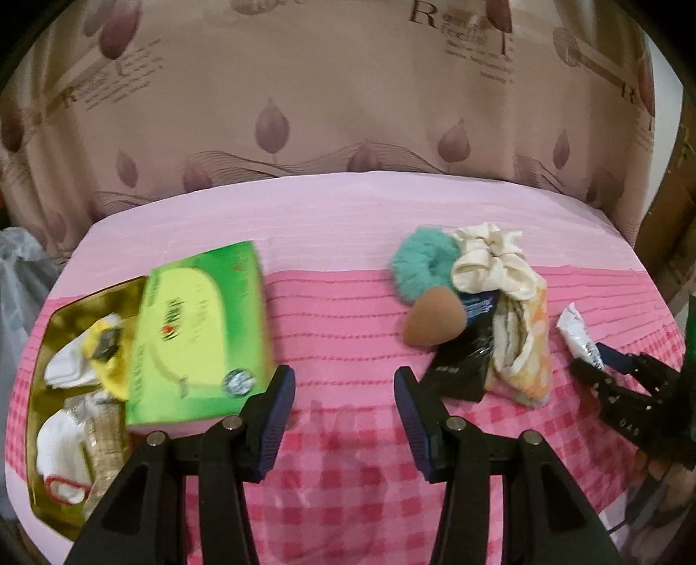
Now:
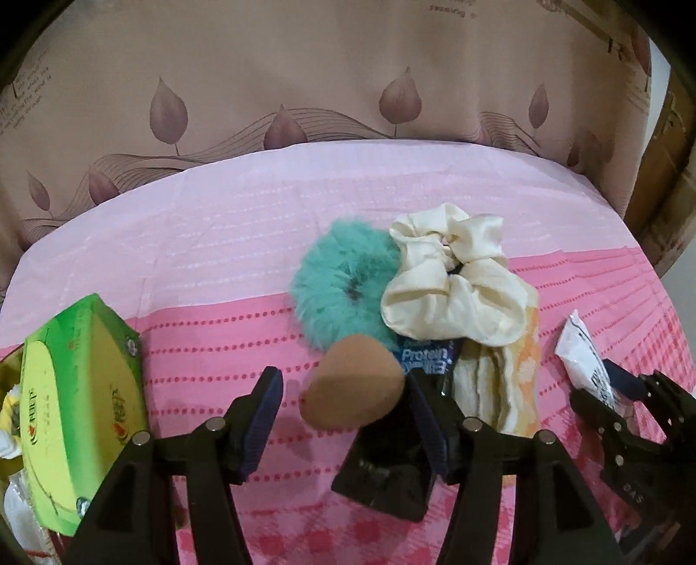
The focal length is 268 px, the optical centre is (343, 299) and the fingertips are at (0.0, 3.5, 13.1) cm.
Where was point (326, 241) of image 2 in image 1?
[415, 236]
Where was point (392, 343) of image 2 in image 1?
[457, 297]
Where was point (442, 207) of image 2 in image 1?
[485, 224]
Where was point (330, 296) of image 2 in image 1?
[420, 268]
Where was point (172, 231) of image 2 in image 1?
[280, 220]
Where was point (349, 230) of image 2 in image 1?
[429, 231]
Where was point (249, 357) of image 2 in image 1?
[358, 305]
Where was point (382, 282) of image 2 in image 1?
[448, 265]
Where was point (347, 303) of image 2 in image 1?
[429, 274]
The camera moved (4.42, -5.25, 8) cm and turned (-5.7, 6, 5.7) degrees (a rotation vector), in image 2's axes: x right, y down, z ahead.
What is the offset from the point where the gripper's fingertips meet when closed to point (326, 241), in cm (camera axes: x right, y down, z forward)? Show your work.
Same point in image 1: (415, 236)
Lens distortion: too large to triangulate
Estimated depth: about 15.4 cm
Right of the camera = (x - centre x) * depth / focal length = (326 - 343) * 15.4 / 268 = -1.0 cm
Down from the camera = (y - centre y) * depth / focal length = (241 - 299) * 15.4 / 268 = -3.3 cm
Offset = (right, down, depth) - fingertips = (-1.0, -3.3, 15.4) - (0.0, 3.5, 13.1) = (-1.0, -6.8, 2.3) cm
Would the fingertips close on that exact spot? no
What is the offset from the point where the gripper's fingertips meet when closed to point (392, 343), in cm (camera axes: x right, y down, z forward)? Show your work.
Same point in image 1: (457, 297)
Lens distortion: small
With the camera's turn undone = (457, 297) rotated by (5.7, -6, -5.7) degrees = (424, 261)
Shift in y = 261 - 343 = -82 px
Pixels from centre = 261 - 299 = -38 px
Depth = (focal length * move down - pixels from centre * move ahead) / shift = (268 * (-5.25) - (-38) * 8) / (-82) = (-1407 - (-304)) / (-82) = -1103 / (-82) = 13.5 cm
Right of the camera = (x - centre x) * depth / focal length = (392 - 343) * 13.5 / 268 = 2.5 cm
Down from the camera = (y - centre y) * depth / focal length = (343 - 299) * 13.5 / 268 = 2.2 cm
Offset = (right, down, depth) - fingertips = (2.5, 2.2, 13.5) - (0.0, 3.5, 13.1) = (2.5, -1.3, 0.4) cm
Would the fingertips close on that exact spot? maybe
